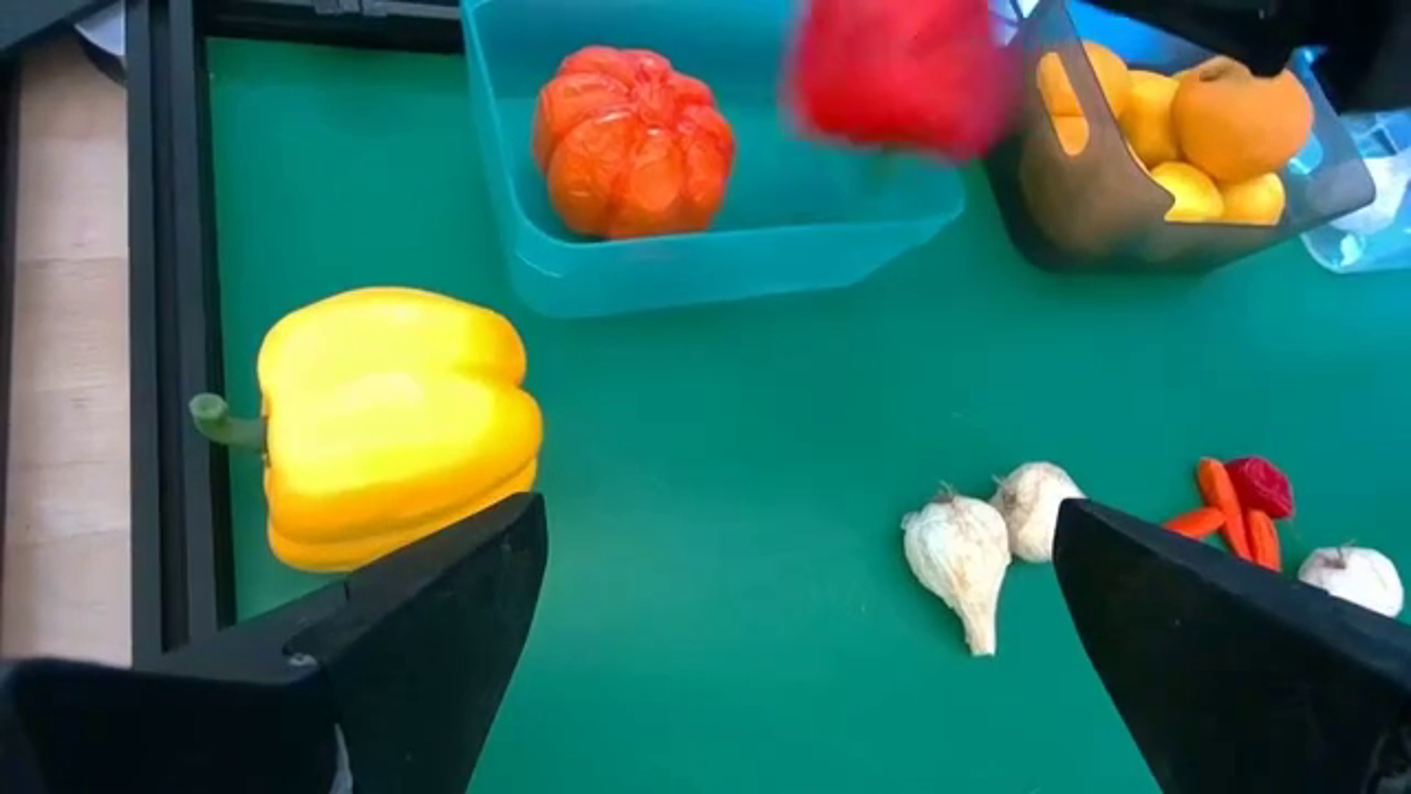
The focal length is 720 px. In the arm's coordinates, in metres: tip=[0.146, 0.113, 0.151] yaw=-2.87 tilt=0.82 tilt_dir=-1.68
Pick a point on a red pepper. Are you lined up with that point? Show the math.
Red pepper: pixel (1262, 484)
Spot straight below the gripper: (574, 628)
Error right in the picture ≈ 0.348 m
Error up in the picture ≈ 0.079 m
Picture right, in the arm's axes = (cos(yaw), sin(yaw)) = (cos(-2.87), sin(-2.87)) = (-0.963, -0.268)
Picture up, in the arm's axes = (-sin(yaw), cos(yaw)) = (0.268, -0.963)
Move = error right × picture right + error up × picture up = 0.348 × (-0.963, -0.268) + 0.079 × (0.268, -0.963) = (-0.314, -0.169) m
Goal = tip + move = (0.146, 0.113) + (-0.314, -0.169) = (-0.168, -0.056) m
Length of the move = √((-0.314)² + (-0.169)²) = 0.357 m
Lined up (within 0.02 m)? 0.357 ≥ 0.02, so no
